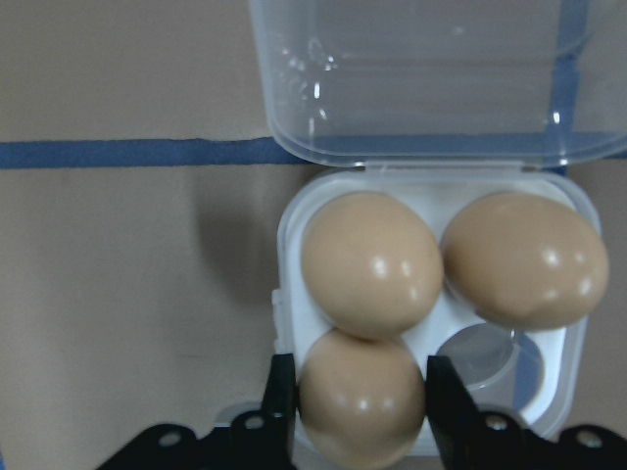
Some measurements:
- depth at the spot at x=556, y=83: 167 millimetres
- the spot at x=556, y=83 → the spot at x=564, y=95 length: 5 millimetres
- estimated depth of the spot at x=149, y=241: 180 millimetres
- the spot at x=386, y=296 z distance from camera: 122 millimetres
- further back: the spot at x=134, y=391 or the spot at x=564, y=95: the spot at x=134, y=391
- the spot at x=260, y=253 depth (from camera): 182 millimetres
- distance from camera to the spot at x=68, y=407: 199 millimetres
